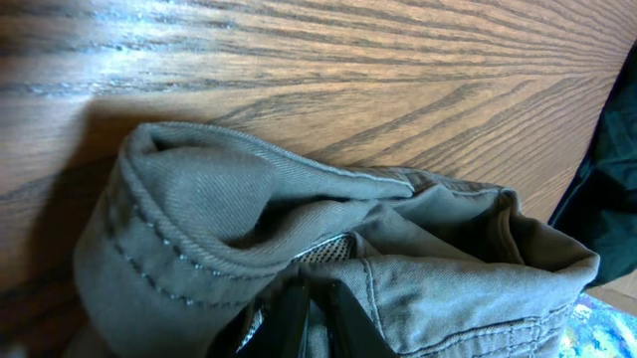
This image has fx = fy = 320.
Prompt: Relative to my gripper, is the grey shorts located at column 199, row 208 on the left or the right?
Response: left

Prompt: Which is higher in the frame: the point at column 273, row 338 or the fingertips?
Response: the fingertips

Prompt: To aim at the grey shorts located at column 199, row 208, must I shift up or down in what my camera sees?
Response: up

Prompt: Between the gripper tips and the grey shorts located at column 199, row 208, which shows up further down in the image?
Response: the gripper tips

